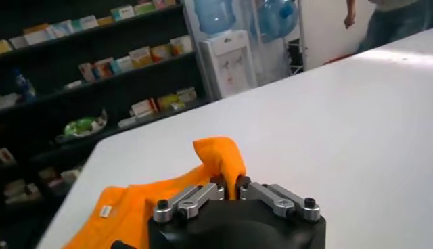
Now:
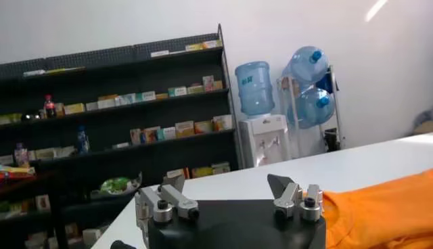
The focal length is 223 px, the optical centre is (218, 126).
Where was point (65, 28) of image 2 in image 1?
out of view
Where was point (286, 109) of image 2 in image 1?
[248, 21]
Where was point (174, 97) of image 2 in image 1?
[121, 20]
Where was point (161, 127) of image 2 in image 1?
[114, 58]
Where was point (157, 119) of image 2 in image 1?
[107, 49]
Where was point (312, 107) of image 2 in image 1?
[275, 18]
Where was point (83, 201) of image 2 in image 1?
[50, 148]
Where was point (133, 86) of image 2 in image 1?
[66, 10]
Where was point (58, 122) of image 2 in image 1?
out of view
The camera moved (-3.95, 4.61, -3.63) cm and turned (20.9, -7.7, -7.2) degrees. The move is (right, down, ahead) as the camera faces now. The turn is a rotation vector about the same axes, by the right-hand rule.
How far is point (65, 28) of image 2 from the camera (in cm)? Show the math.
In image 1: out of view, so can't triangulate
Depth by eye ≈ 182.9 cm
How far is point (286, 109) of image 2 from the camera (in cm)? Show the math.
In image 1: (248, 21)
Lens distortion: small
With the camera's turn undone = (248, 21) rotated by (-20.9, 7.7, 7.2) degrees = (283, 113)
Disparity in y = 113 - 109 = 4 px, too small to triangulate
Depth by eye ≈ 184.9 cm
